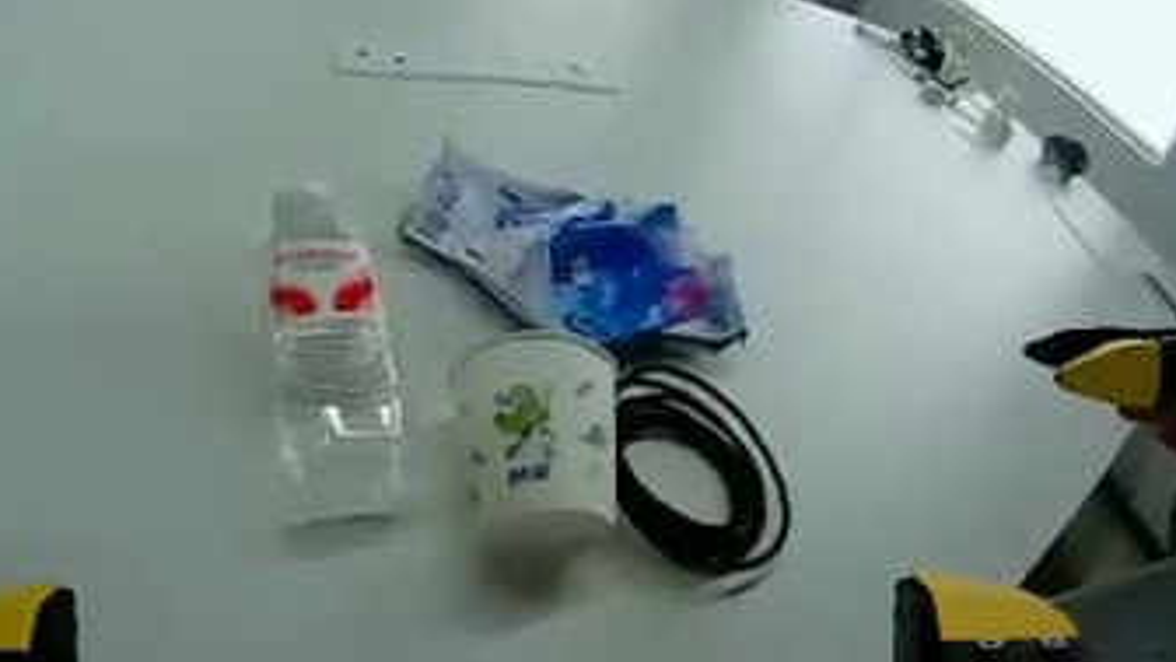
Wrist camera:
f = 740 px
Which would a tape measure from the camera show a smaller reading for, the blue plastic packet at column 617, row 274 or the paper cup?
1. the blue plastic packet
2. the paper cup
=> 2. the paper cup
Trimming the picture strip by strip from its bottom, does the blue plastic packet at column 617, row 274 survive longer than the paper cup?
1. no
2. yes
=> 2. yes
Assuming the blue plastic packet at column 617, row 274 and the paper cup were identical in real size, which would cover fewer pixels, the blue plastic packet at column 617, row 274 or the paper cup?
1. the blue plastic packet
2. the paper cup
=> 1. the blue plastic packet
